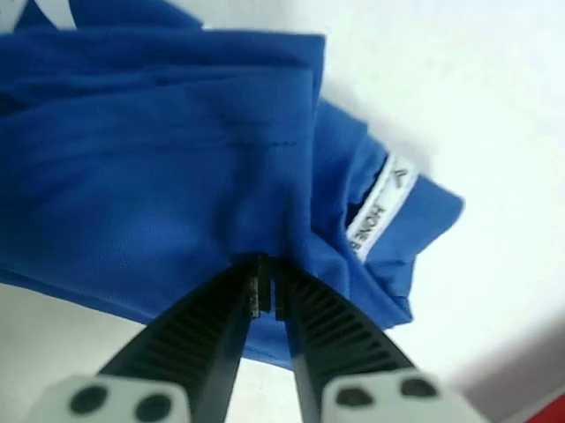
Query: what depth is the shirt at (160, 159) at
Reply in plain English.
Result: The z-distance from the camera to the shirt at (160, 159) is 0.128 m.
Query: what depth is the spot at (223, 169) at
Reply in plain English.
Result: The z-distance from the camera to the spot at (223, 169) is 0.128 m.
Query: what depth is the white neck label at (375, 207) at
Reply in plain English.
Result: The z-distance from the camera to the white neck label at (375, 207) is 0.126 m.
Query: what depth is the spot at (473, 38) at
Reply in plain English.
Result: The z-distance from the camera to the spot at (473, 38) is 0.121 m.
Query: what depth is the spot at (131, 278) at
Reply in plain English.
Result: The z-distance from the camera to the spot at (131, 278) is 0.138 m.
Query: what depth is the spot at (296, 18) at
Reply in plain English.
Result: The z-distance from the camera to the spot at (296, 18) is 0.120 m.
